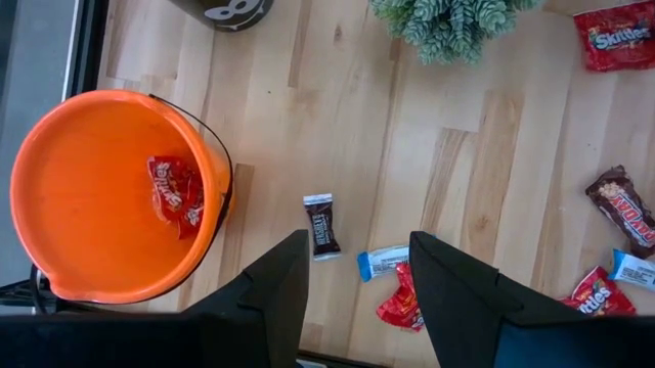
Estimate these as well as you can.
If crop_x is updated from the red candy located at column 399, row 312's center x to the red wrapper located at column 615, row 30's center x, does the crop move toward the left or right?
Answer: right
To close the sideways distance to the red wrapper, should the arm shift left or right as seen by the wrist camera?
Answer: right
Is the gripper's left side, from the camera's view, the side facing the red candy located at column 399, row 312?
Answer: no
